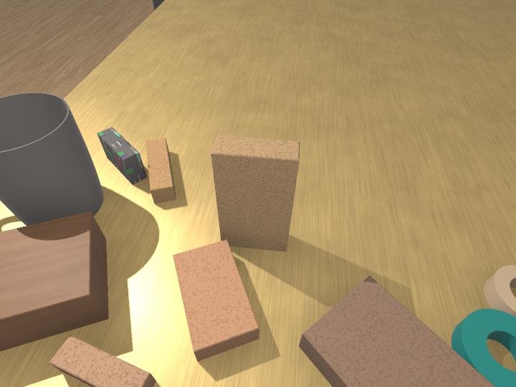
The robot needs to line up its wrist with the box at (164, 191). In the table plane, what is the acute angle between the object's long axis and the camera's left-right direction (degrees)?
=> 74
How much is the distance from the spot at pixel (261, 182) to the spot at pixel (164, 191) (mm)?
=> 156
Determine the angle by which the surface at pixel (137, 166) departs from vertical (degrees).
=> 0
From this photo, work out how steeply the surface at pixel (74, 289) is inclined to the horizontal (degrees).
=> 0
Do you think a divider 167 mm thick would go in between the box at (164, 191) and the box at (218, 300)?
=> No
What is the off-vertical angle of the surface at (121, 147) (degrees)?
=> 90
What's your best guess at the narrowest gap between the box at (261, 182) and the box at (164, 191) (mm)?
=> 75
